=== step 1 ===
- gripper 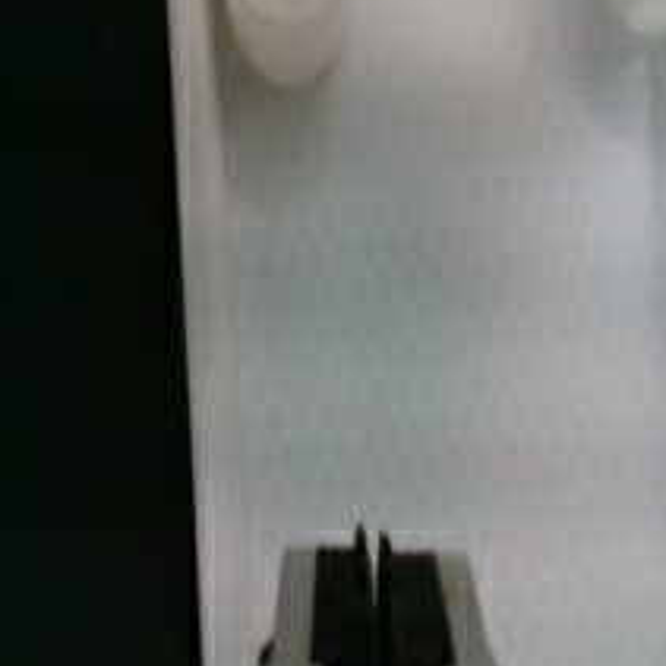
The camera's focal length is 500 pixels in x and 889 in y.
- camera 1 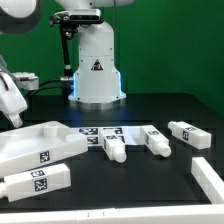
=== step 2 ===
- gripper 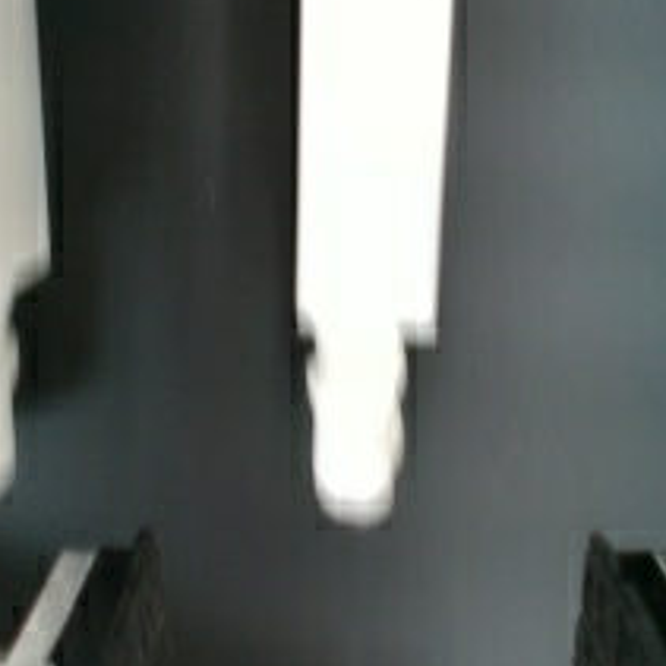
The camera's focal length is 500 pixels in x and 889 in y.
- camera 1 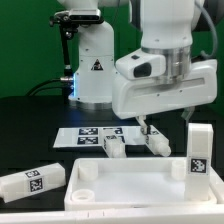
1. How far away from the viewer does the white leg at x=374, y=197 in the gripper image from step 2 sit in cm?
10.7 centimetres.
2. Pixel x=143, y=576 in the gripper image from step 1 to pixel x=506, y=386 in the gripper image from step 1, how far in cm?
10.5 centimetres.
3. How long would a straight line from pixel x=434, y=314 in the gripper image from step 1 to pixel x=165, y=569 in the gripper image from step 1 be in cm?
8.4 centimetres.
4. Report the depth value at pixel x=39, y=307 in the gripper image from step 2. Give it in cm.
13.4 centimetres.
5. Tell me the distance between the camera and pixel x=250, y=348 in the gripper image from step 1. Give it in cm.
13.9 centimetres.
